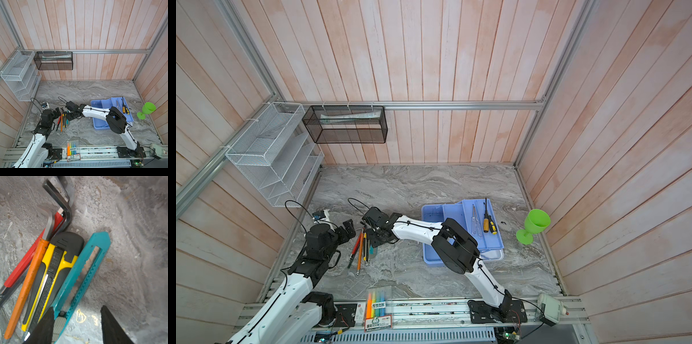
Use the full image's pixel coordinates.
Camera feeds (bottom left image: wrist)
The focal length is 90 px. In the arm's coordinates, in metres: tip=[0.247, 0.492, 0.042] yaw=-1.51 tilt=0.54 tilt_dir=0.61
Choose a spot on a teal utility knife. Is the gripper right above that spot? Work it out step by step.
Teal utility knife: pixel (83, 269)
Spot straight below the gripper: (79, 303)
Error right in the picture ≈ 0.004 m
Error up in the picture ≈ 0.039 m
Picture right, in the arm's axes = (cos(yaw), sin(yaw)) = (cos(-1.51), sin(-1.51)) = (0.061, -0.998)
Picture up, in the arm's axes = (-sin(yaw), cos(yaw)) = (0.998, 0.061)
Move = error right × picture right + error up × picture up = 0.004 × (0.061, -0.998) + 0.039 × (0.998, 0.061) = (0.039, -0.002) m
Goal = tip + move = (0.247, 0.492) + (0.039, -0.002) = (0.286, 0.490) m
Distance to move = √(0.039² + (-0.002)²) = 0.039 m
Lined up (within 0.02 m)? 0.039 ≥ 0.02, so no
